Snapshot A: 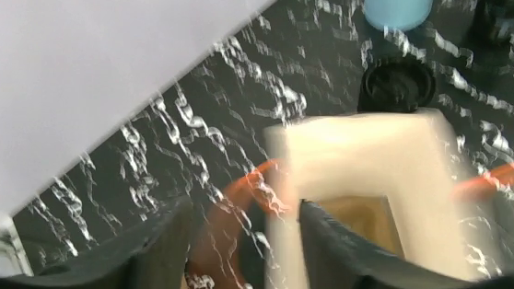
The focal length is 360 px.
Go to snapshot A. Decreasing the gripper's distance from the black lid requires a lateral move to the right.
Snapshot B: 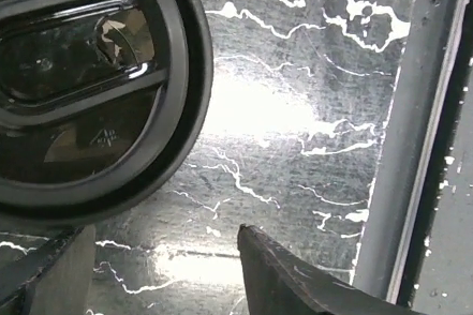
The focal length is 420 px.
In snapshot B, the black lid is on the left.
